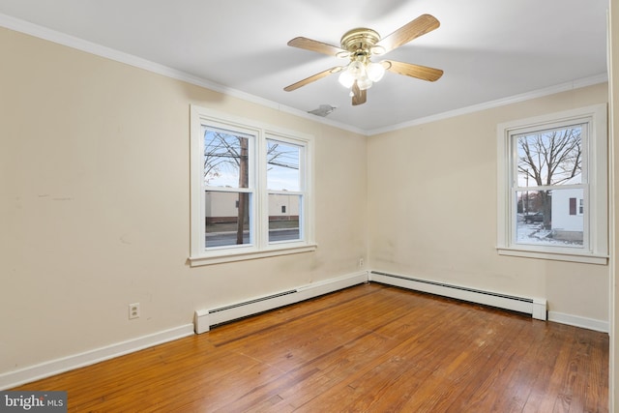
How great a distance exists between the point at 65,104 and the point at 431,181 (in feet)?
13.3

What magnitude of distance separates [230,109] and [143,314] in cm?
218

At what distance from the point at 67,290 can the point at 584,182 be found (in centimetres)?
482

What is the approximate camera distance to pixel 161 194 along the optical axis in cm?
273

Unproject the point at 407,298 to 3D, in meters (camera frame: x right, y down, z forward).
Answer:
(1.32, 1.23, 4.00)

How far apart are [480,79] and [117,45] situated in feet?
10.9

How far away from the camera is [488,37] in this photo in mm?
2270

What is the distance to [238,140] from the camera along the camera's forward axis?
11.3ft

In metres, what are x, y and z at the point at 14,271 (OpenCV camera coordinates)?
(-2.04, 0.45, 2.06)

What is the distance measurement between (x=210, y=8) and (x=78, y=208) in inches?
69.7

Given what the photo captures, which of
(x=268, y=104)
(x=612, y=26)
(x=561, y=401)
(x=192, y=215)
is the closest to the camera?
(x=612, y=26)

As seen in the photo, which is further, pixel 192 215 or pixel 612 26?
pixel 192 215

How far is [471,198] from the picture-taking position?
3799 millimetres

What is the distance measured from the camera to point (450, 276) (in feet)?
13.1

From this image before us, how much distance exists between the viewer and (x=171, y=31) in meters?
2.21

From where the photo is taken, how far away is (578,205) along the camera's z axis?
10.3ft

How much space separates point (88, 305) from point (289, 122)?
280cm

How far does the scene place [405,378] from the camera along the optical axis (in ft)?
7.02

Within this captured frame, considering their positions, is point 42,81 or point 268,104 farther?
point 268,104

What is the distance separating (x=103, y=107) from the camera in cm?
242

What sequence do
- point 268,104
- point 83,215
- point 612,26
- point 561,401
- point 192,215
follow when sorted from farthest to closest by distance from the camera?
point 268,104 > point 192,215 > point 83,215 > point 561,401 > point 612,26

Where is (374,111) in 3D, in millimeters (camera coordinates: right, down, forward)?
(870, -1263, 3969)
